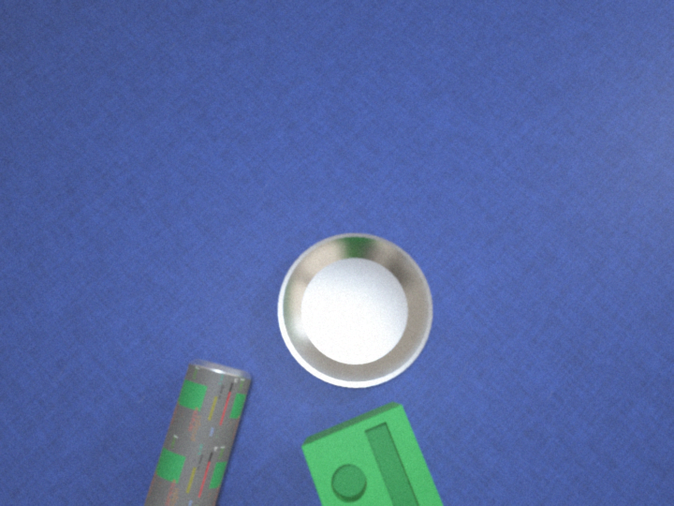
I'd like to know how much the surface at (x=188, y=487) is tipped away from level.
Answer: ~18 degrees
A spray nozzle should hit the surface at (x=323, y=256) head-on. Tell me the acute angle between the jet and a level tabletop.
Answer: ~50 degrees
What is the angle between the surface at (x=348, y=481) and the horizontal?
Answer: ~0 degrees
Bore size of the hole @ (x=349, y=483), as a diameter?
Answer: ~2.6 cm
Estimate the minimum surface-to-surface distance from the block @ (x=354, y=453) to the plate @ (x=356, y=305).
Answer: ~1.9 cm
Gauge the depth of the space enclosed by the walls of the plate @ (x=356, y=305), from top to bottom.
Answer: ~1.5 cm
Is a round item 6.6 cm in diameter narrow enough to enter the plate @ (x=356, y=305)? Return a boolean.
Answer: True
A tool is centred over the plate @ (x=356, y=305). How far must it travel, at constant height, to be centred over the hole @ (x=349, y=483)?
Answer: ~13.6 cm
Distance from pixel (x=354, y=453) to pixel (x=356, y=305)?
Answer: ~13.6 cm
